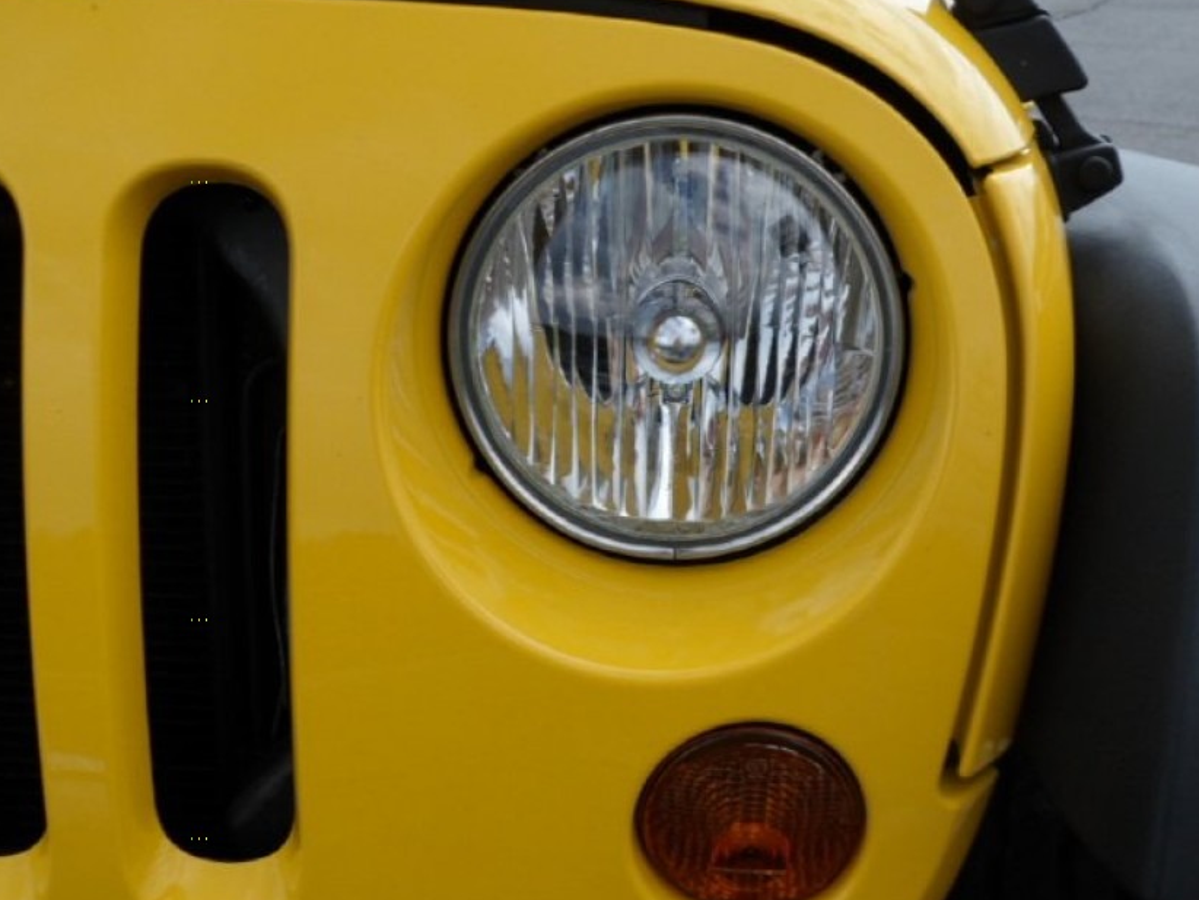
Based on the photo, the length of the vertical grille opening at (x=216, y=520) is estimated at 27.1 cm.
The headlight lens at (x=678, y=334) is approximately 17.4 cm in width.
A grasp on the vertical grille opening at (x=216, y=520) requires a jaw opening of about 5.5 cm.
The chrome headlight bezel at (x=680, y=328) is roughly 17.6 cm across.
